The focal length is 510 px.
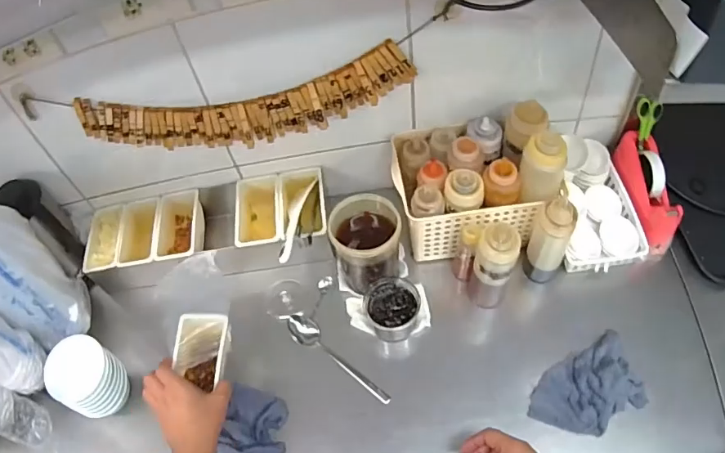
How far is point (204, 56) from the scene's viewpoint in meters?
0.631

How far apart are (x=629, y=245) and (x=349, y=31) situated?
571 millimetres

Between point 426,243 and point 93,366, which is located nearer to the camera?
point 93,366

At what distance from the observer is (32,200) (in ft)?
2.301

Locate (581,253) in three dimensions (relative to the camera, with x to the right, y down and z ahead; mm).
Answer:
(362, 39, 776)

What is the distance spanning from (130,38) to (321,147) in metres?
0.373

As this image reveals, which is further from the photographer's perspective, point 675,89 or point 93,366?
point 93,366

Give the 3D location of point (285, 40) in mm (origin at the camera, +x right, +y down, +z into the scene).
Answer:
(-98, -249, 633)

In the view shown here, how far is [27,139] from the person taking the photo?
0.704 meters

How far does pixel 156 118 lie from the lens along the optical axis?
0.694 m

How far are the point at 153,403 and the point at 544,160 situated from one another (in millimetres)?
619

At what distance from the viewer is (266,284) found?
0.807m

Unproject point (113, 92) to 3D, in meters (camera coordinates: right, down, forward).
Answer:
(-0.356, -0.203, 0.651)

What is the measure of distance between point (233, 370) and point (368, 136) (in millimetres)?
458

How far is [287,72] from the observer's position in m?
0.675

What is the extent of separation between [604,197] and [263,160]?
601 mm

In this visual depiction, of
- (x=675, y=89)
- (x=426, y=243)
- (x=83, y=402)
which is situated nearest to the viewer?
(x=675, y=89)

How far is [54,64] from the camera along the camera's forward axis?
58.0 cm

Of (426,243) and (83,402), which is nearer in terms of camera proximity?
(83,402)

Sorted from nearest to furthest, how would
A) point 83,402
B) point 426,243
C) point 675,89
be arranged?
point 675,89
point 83,402
point 426,243

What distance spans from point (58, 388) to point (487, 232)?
663mm

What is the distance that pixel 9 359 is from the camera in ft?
1.951

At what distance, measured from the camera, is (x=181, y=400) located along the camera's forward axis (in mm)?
560
